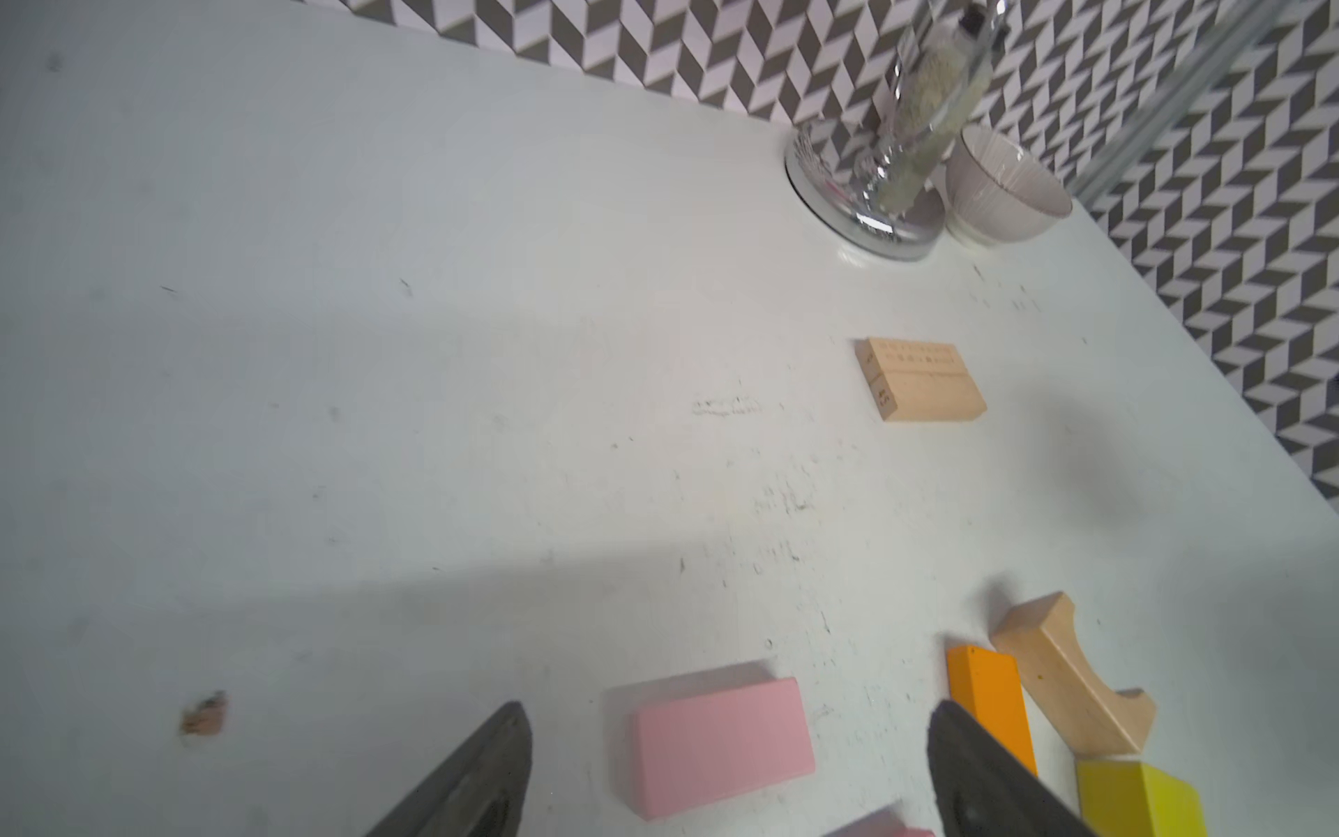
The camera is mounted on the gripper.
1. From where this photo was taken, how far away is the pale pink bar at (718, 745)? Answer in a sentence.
The distance from the camera to the pale pink bar at (718, 745) is 6.3in.
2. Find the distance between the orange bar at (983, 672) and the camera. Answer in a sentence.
In camera coordinates, the orange bar at (983, 672) has a depth of 8.0in.
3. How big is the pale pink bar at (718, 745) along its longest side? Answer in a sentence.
Based on the photo, the length of the pale pink bar at (718, 745) is estimated at 2.4in.
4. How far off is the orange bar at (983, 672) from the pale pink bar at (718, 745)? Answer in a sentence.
A straight line from the pale pink bar at (718, 745) to the orange bar at (983, 672) would be 4.9in long.
